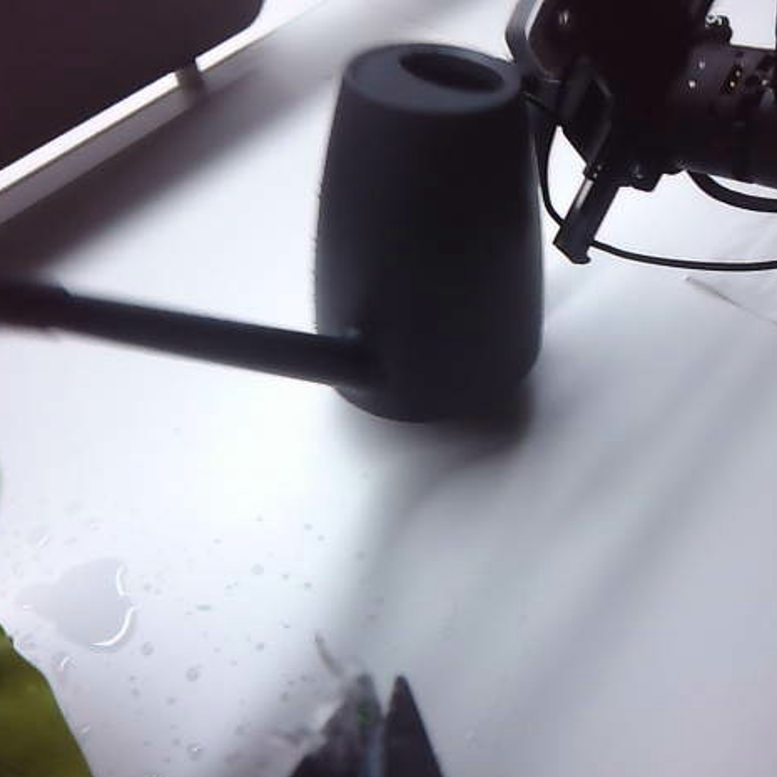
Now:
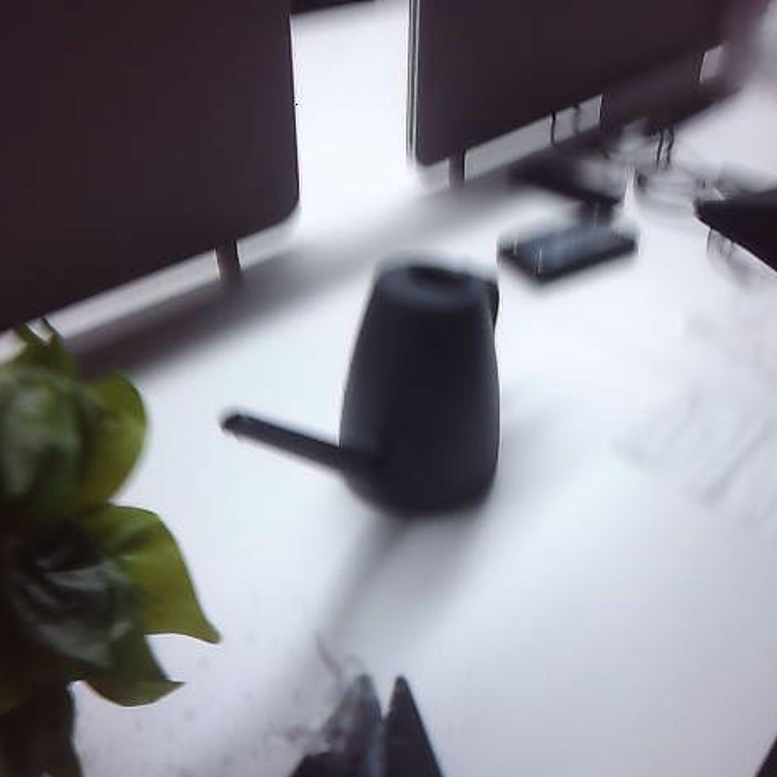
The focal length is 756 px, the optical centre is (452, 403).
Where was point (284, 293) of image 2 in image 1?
[267, 106]
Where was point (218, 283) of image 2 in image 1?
[178, 92]
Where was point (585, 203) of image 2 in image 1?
out of view
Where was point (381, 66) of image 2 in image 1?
out of view
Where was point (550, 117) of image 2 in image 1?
out of view
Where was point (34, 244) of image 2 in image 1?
out of view
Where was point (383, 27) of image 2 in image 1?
out of view
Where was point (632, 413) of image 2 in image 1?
[713, 230]
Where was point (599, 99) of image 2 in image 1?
out of view
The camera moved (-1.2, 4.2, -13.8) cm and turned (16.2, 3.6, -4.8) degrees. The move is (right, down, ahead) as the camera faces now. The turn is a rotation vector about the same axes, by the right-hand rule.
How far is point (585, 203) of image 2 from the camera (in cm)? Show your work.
Same point in image 1: out of view, so can't triangulate
Depth by eye ≈ 108.4 cm
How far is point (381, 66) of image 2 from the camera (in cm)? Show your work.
Same point in image 1: out of view, so can't triangulate
Depth by eye ≈ 150.7 cm
